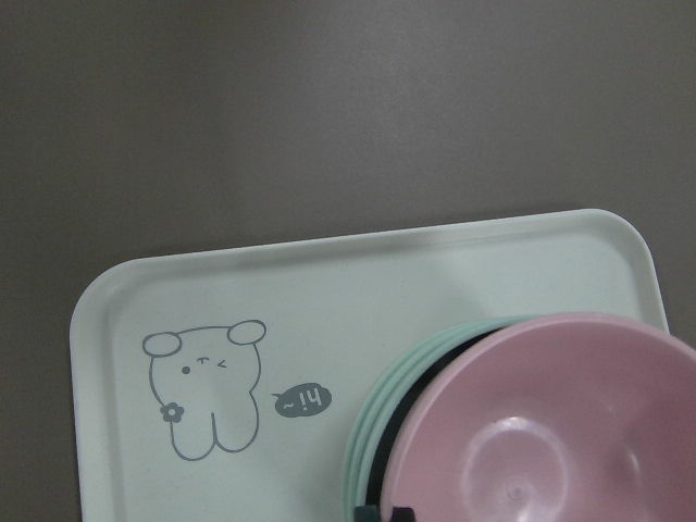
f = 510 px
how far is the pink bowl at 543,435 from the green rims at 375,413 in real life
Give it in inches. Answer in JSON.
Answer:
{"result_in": 3.1}
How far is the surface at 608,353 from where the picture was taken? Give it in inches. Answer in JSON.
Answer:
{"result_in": 7.7}
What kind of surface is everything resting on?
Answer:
A plain, dark grey-brown surface
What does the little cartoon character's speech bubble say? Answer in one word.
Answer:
hi
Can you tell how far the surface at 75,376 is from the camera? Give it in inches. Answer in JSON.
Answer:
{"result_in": 9.4}
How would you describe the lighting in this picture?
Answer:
The lighting is rather dim, with a soft shine visible inside the bowl.
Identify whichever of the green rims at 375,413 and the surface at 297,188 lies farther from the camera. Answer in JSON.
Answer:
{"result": "surface at 297,188"}
